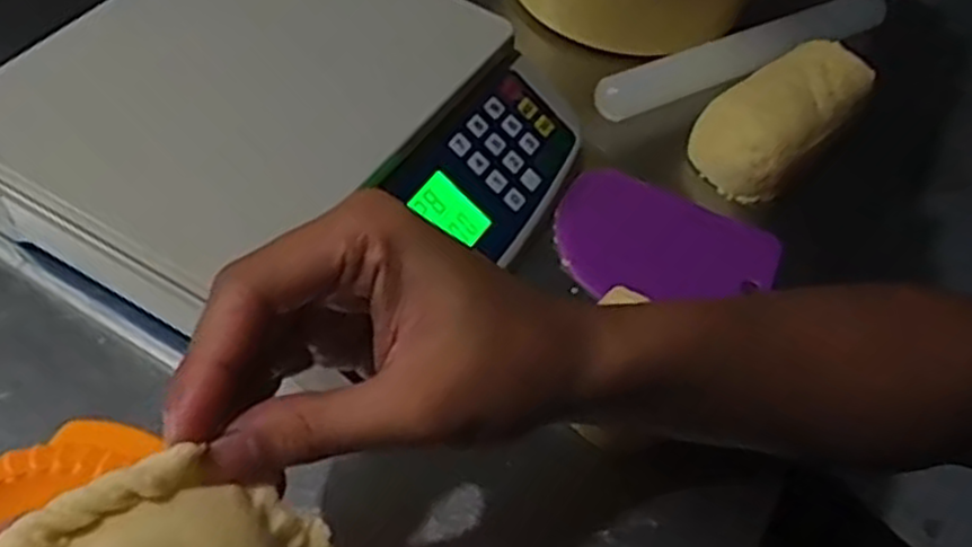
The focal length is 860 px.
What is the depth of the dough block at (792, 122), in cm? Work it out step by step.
Opposite edges: (708, 183), (847, 48)
Actual span ≈ 10.9 cm
Apparent span = √((847 − 708)² + (183 − 48)²) = 194 px
Depth = focal length × actual span ÷ apparent span = 860 × 10.9 ÷ 194 = 48.3 cm
